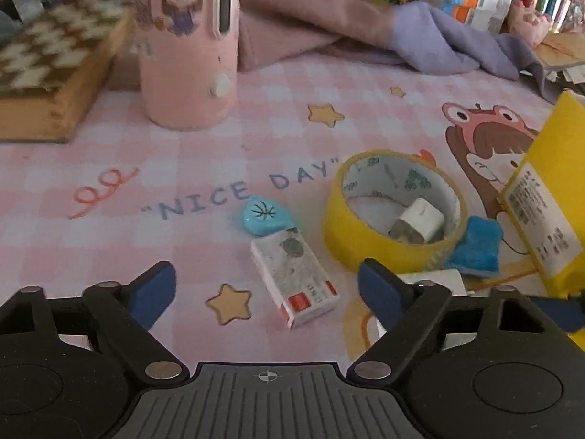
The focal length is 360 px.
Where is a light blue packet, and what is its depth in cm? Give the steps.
Position in the image: (264, 215)
Edge pixels: (242, 221), (285, 208)
Apparent size = √((285 − 242)² + (221 − 208)²) = 45 px
Physical size ≈ 3.0 cm
Distance = focal length × physical size / apparent size = 360 × 3.0 / 45 = 24.0 cm
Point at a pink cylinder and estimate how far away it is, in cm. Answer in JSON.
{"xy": [187, 27], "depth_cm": 23.3}
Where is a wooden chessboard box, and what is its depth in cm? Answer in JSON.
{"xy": [39, 74], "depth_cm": 26.4}
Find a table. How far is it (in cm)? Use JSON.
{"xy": [5, 213], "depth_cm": 21.9}
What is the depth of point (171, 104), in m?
0.282
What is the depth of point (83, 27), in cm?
33.9
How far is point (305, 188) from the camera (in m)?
0.268
